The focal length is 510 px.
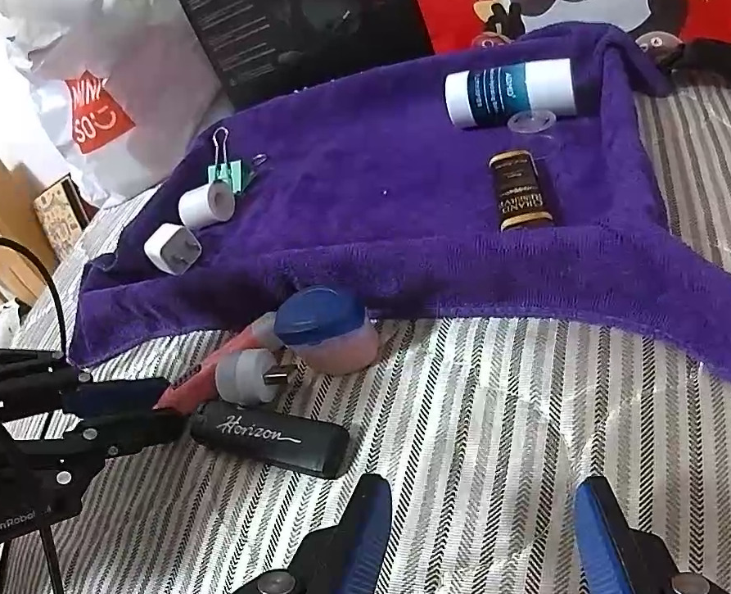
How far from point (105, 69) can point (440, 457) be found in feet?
1.39

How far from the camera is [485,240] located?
0.17 metres

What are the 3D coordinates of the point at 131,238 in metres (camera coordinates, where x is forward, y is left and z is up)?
(0.335, 0.171, 0.046)

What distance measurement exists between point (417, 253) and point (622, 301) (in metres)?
0.08

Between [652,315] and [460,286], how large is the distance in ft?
0.23

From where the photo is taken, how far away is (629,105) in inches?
8.06

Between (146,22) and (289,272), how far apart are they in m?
0.35

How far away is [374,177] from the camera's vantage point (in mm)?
299

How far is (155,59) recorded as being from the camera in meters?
0.41

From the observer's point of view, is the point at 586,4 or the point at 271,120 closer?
the point at 586,4

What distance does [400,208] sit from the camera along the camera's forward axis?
0.27 m

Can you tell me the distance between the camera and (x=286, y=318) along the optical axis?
0.19 m

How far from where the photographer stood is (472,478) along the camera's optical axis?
153 millimetres

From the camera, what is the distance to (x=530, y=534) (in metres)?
0.13

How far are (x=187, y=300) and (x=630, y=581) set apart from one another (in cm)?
23.5

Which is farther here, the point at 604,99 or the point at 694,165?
the point at 604,99

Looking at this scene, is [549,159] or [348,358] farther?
[549,159]

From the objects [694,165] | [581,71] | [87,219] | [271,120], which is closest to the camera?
[694,165]

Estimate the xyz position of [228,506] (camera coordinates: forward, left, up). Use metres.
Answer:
(0.188, 0.059, -0.082)

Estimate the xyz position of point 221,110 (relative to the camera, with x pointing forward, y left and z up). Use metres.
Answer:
(0.478, 0.154, 0.190)

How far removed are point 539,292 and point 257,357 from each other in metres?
0.12

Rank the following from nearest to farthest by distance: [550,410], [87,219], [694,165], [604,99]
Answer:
[550,410], [694,165], [604,99], [87,219]

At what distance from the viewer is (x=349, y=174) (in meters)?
0.31
